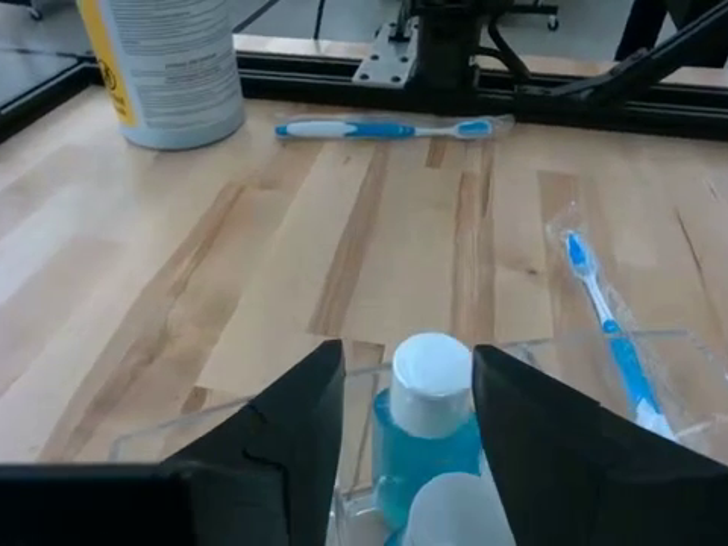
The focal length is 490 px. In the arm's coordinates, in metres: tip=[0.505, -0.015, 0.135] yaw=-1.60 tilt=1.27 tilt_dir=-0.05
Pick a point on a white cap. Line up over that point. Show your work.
White cap: pixel (431, 357)
Spot straight below the gripper: (390, 497)
Error right in the picture ≈ 0.009 m
Error up in the picture ≈ 0.017 m
Picture right, in the arm's axes = (cos(yaw), sin(yaw)) = (cos(-1.60), sin(-1.60)) = (-0.029, -1.000)
Picture up, in the arm's axes = (-sin(yaw), cos(yaw)) = (1.000, -0.029)
Move = error right * picture right + error up * picture up = 0.009 * (-0.029, -1.000) + 0.017 * (1.000, -0.029) = (0.017, -0.009) m
Goal = tip + move = (0.505, -0.015) + (0.017, -0.009) = (0.522, -0.024) m
Distance to move = sqrt(0.017^2 + (-0.009)^2) = 0.019 m
Lined up to begin with (within 0.02 m)? 0.019 < 0.02, so yes
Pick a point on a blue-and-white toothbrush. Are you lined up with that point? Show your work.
Blue-and-white toothbrush: pixel (624, 351)
Spot straight below the gripper: (390, 497)
Error right in the picture ≈ 0.128 m
Error up in the picture ≈ 0.100 m
Picture right, in the arm's axes = (cos(yaw), sin(yaw)) = (cos(-1.60), sin(-1.60)) = (-0.029, -1.000)
Picture up, in the arm's axes = (-sin(yaw), cos(yaw)) = (1.000, -0.029)
Move = error right * picture right + error up * picture up = 0.128 * (-0.029, -1.000) + 0.100 * (1.000, -0.029) = (0.096, -0.131) m
Goal = tip + move = (0.505, -0.015) + (0.096, -0.131) = (0.601, -0.146) m
Distance to move = sqrt(0.096^2 + (-0.131)^2) = 0.162 m
Lined up (within 0.02 m)? 0.162 >= 0.02, so no
